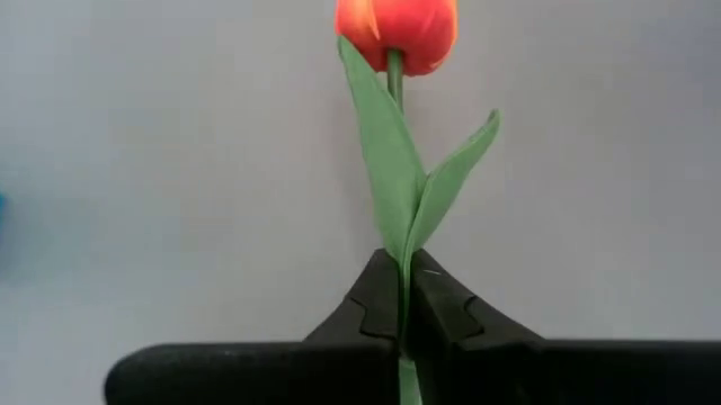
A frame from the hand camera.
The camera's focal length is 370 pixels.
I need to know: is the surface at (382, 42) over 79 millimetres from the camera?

yes

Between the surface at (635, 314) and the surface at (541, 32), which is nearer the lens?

The surface at (635, 314), by the look of it.

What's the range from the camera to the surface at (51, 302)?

154 millimetres, roughly.

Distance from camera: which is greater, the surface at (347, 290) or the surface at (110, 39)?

the surface at (110, 39)

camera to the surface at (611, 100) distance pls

Maybe 149 millimetres.

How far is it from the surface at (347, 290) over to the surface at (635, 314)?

About 107 millimetres.

